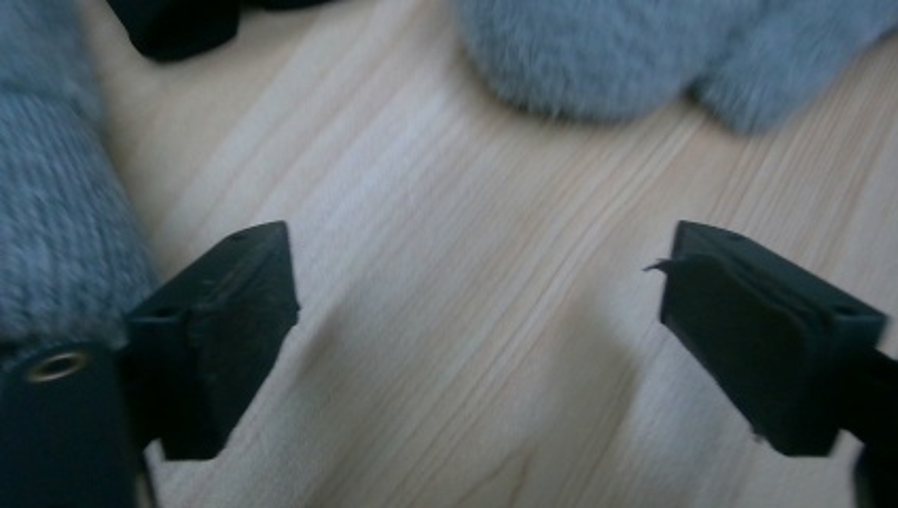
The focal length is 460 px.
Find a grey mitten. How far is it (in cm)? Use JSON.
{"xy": [581, 58], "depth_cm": 11.8}
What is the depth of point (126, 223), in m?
0.090
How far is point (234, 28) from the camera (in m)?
0.143
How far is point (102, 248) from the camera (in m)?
0.082
